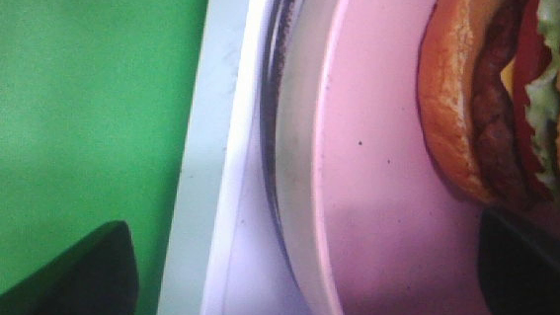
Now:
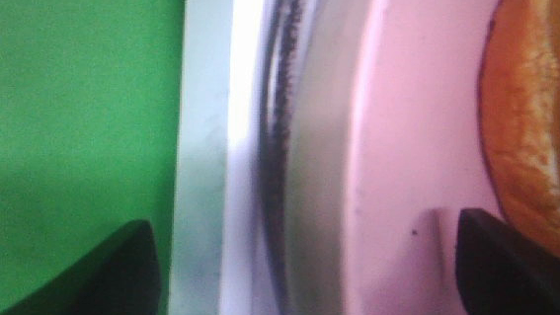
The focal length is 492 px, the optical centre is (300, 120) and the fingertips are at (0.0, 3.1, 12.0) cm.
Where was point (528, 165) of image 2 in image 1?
[445, 105]
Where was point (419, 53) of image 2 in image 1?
[377, 17]
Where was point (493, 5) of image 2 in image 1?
out of view
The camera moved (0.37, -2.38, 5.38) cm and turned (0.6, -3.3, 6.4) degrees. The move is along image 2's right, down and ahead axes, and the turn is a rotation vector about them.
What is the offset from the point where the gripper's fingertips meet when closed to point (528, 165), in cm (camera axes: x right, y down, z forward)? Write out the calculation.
In image 1: (445, 105)
Lens distortion: small
Without the rotation = (445, 105) rotated by (-0.6, 3.3, -6.4) degrees = (474, 92)
Disparity in y = 92 - 165 = -73 px
Pixels from centre = 92 - 120 = -28 px
Depth = (focal length * move down - pixels from centre * move ahead) / disparity = (492 * (-2.38) - (-28) * 5.38) / (-73) = (-1170.96 - (-150.64)) / (-73) = -1020.32 / (-73) = 14.0 cm
Right of the camera = (x - centre x) * depth / focal length = (528 - 300) * 14.0 / 492 = 6.5 cm
Down from the camera = (y - centre y) * depth / focal length = (165 - 120) * 14.0 / 492 = 1.3 cm
From the fingertips = (right, down, depth) - fingertips = (6.5, 1.3, 14.0) - (0.0, 3.1, 12.0) = (6.5, -1.8, 2.0) cm
Between the fingers? no
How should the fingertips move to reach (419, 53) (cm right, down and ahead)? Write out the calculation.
In image 1: (377, 17)
Lens distortion: small
Without the rotation = (377, 17) rotated by (-0.6, 3.3, -6.4) degrees = (394, 12)
Disparity in y = 12 - 53 = -41 px
Pixels from centre = 12 - 120 = -108 px
Depth = (focal length * move down - pixels from centre * move ahead) / disparity = (492 * (-2.38) - (-108) * 5.38) / (-41) = (-1170.96 - (-581.04)) / (-41) = -589.92 / (-41) = 14.4 cm
Right of the camera = (x - centre x) * depth / focal length = (419 - 300) * 14.4 / 492 = 3.5 cm
Down from the camera = (y - centre y) * depth / focal length = (53 - 120) * 14.4 / 492 = -2.0 cm
From the fingertips = (right, down, depth) - fingertips = (3.5, -2.0, 14.4) - (0.0, 3.1, 12.0) = (3.5, -5.1, 2.4) cm
Between the fingers? no
